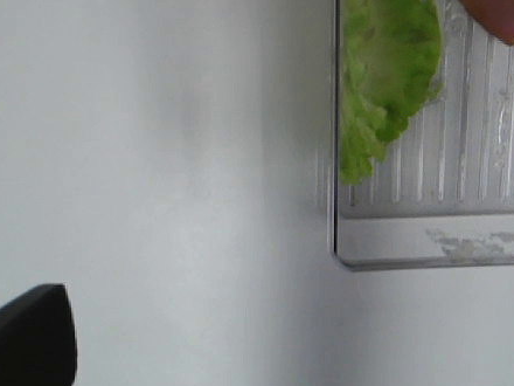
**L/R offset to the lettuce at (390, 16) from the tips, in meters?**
My estimate is 0.042 m right.

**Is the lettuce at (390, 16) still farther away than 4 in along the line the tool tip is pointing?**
yep

